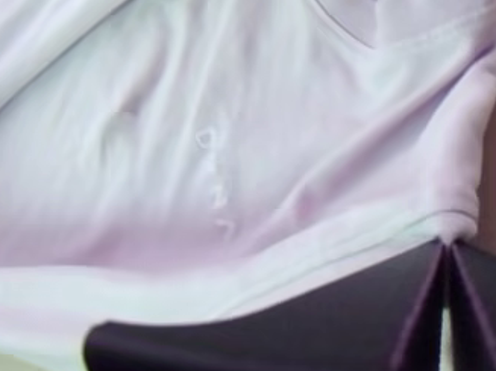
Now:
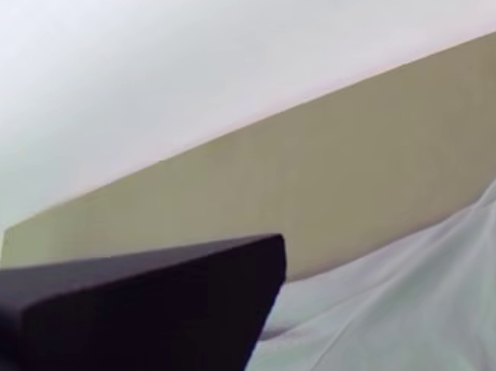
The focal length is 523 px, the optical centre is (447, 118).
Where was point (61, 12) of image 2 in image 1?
out of view
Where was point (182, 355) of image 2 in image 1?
on the gripper
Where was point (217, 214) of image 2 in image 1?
out of view
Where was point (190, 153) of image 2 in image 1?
out of view
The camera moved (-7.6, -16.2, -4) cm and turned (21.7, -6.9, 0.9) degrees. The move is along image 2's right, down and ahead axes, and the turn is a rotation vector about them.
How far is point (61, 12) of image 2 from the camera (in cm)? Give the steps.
Match in image 1: out of view, so can't triangulate
Depth: about 36.3 cm
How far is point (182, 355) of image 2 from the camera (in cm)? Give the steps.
Match in image 1: it moves with the camera, so can't triangulate
Depth: about 6.6 cm
